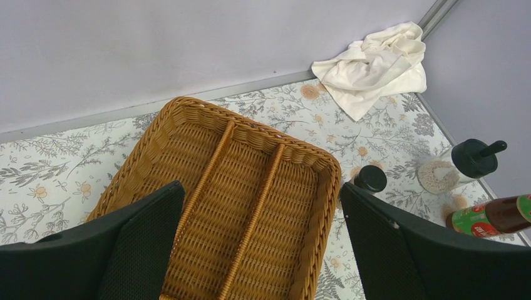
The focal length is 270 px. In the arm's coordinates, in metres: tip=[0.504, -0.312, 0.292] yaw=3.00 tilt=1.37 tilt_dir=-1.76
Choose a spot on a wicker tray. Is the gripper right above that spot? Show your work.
Wicker tray: pixel (258, 178)
Spot straight below the gripper: (226, 254)
Gap right in the image: about 0.044 m
Gap up in the image: about 0.120 m
Image right, in the arm's axes = (cos(yaw), sin(yaw)) = (cos(3.00), sin(3.00)) = (-0.990, 0.141)
Image up, in the arm's axes = (-sin(yaw), cos(yaw)) = (-0.141, -0.990)
Move = gap right * image right + gap up * image up = 0.044 * (-0.990, 0.141) + 0.120 * (-0.141, -0.990) = (-0.060, -0.113) m
New position = tip + move = (0.504, -0.312) + (-0.060, -0.113) = (0.444, -0.425) m
Length of the move = sqrt((-0.060)^2 + (-0.113)^2) = 0.128 m
Lined up (within 0.02 m)? 0.128 >= 0.02, so no
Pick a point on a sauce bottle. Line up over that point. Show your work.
Sauce bottle: pixel (500, 217)
Spot straight below the gripper: (226, 254)
Gap right in the image: about 0.391 m
Gap up in the image: about 0.049 m
Image right, in the arm's axes = (cos(yaw), sin(yaw)) = (cos(3.00), sin(3.00)) = (-0.990, 0.141)
Image up, in the arm's axes = (-sin(yaw), cos(yaw)) = (-0.141, -0.990)
Move = gap right * image right + gap up * image up = 0.391 * (-0.990, 0.141) + 0.049 * (-0.141, -0.990) = (-0.394, 0.007) m
New position = tip + move = (0.504, -0.312) + (-0.394, 0.007) = (0.110, -0.305) m
Length of the move = sqrt((-0.394)^2 + 0.007^2) = 0.394 m
Already lined up (within 0.02 m)? 0.394 >= 0.02, so no
